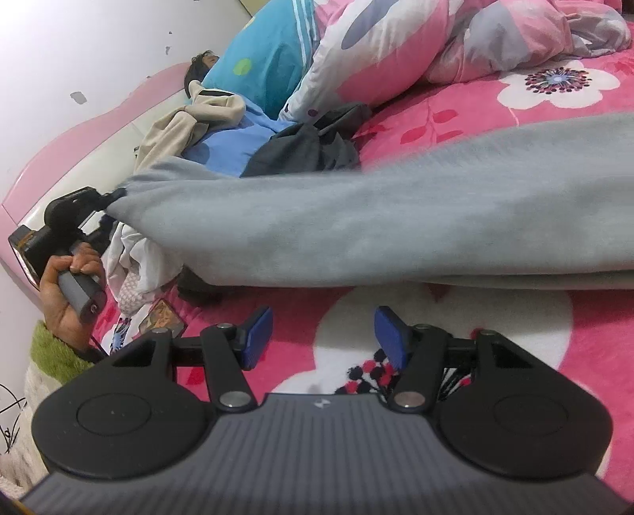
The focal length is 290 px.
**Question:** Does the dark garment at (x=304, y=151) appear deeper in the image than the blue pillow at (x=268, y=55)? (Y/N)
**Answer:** N

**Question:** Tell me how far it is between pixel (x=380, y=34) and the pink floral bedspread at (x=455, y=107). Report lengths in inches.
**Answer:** About 7.3 inches.

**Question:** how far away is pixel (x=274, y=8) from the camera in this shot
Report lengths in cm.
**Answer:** About 61.1 centimetres.

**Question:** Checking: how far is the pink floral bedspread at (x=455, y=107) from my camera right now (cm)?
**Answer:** Roughly 41.6 centimetres.

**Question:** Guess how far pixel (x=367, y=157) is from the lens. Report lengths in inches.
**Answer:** Around 17.9 inches.

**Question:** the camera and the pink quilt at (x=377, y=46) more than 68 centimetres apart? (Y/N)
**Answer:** N

